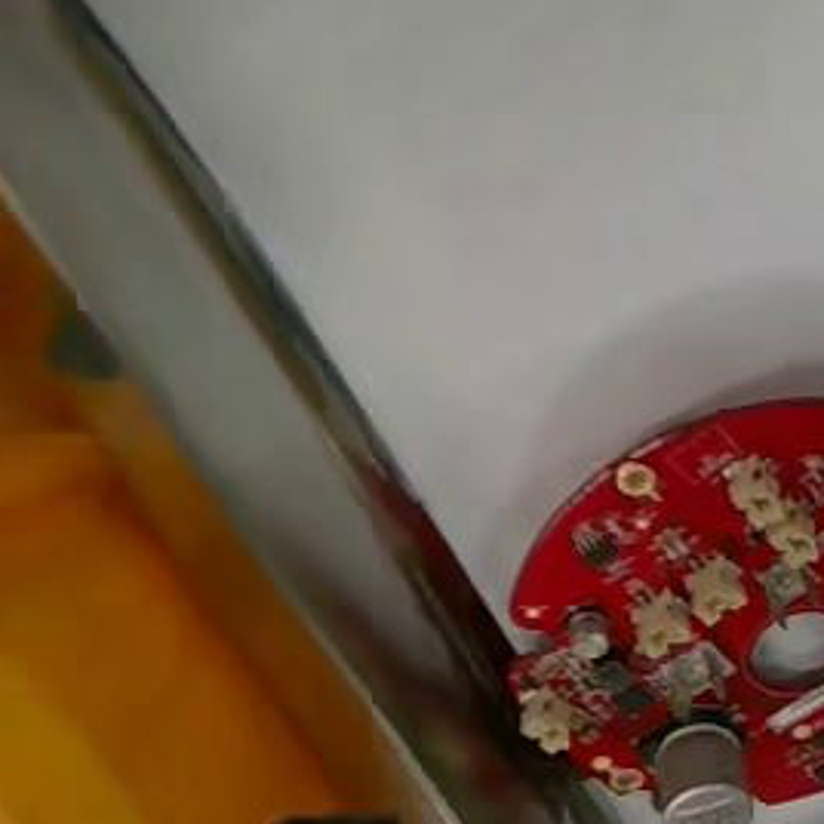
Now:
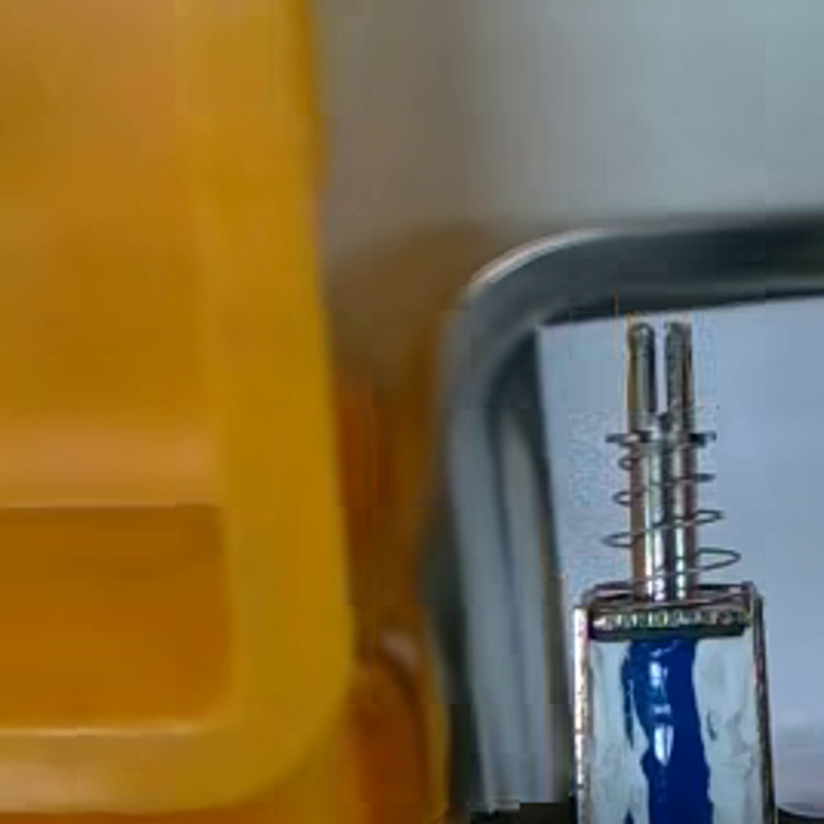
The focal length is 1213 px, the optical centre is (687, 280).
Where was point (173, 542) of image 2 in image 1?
out of view
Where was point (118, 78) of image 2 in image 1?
out of view
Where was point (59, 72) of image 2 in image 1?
out of view
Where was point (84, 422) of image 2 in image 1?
out of view
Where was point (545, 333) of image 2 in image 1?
out of view
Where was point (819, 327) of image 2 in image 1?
out of view
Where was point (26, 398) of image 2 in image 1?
out of view
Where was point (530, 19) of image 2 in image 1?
out of view
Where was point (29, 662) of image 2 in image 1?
out of view
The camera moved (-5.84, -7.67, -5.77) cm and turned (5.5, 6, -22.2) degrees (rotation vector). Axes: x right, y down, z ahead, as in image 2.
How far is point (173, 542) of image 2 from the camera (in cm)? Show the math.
In image 1: out of view, so can't triangulate
Estimated depth: about 22.4 cm
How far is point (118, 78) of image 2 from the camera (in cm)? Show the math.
In image 1: out of view, so can't triangulate
Estimated depth: about 21.5 cm
